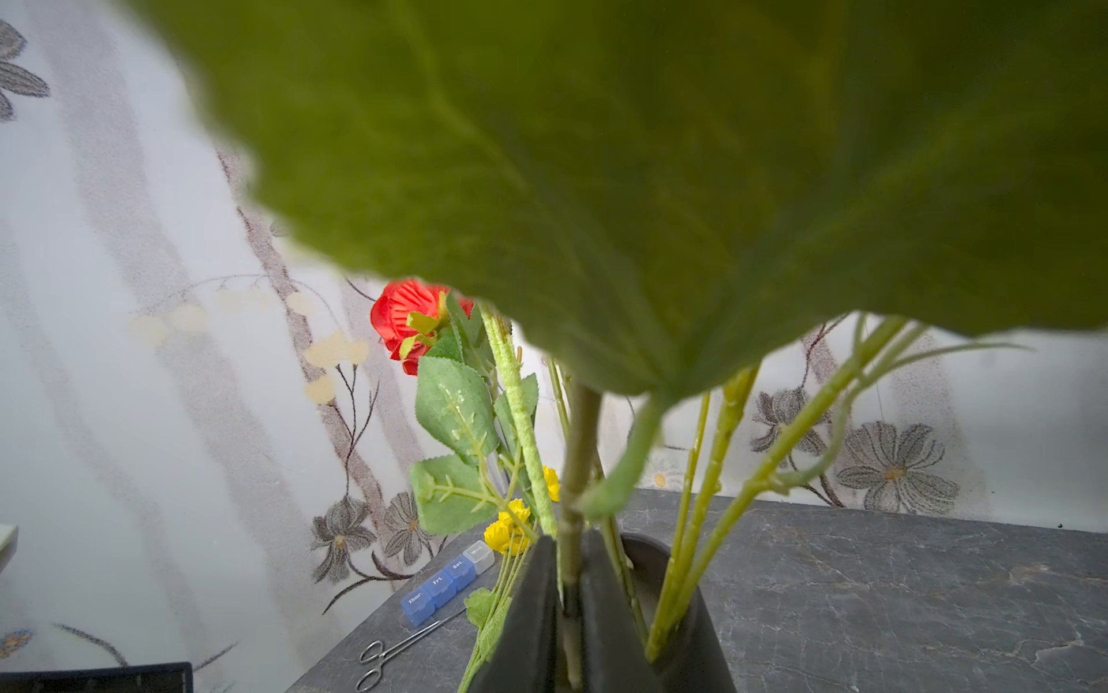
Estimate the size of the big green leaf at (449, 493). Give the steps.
Physical size ≈ 3.0 cm
Endpoints: (416, 502), (483, 486)
Size in pixels = √((483 - 416)² + (502 - 486)²) = 69 px
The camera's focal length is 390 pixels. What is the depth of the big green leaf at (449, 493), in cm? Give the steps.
Depth = focal length × physical size / size in pixels = 390 × 3.0 / 69 = 17.0 cm
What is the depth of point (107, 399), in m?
0.414
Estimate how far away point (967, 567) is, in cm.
35.1
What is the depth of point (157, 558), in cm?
42.3
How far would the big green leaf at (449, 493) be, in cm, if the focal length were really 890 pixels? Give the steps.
Depth = focal length × physical size / size in pixels = 890 × 3.0 / 69 = 38.7 cm
